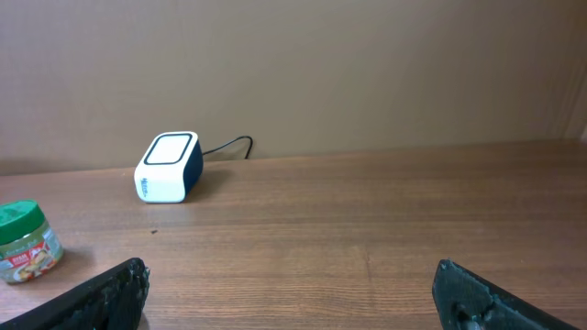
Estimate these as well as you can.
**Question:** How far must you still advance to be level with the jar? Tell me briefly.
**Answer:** 8.1 inches ahead.

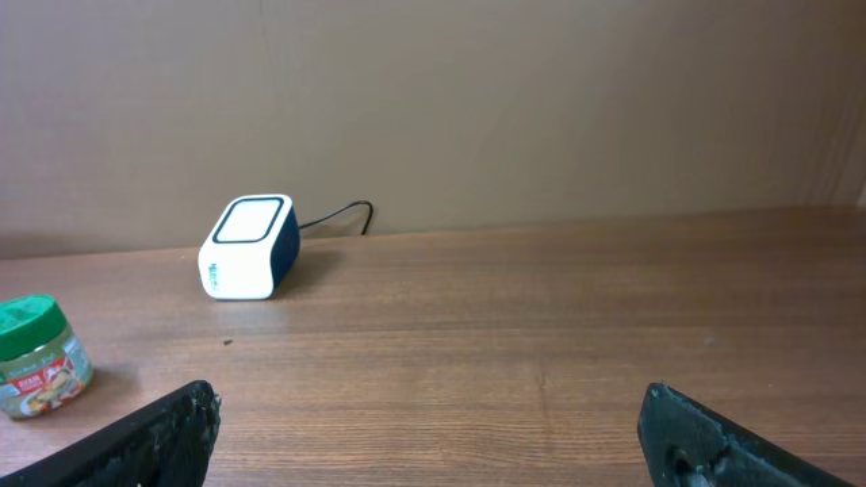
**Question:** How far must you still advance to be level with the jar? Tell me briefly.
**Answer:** 8.1 inches ahead.

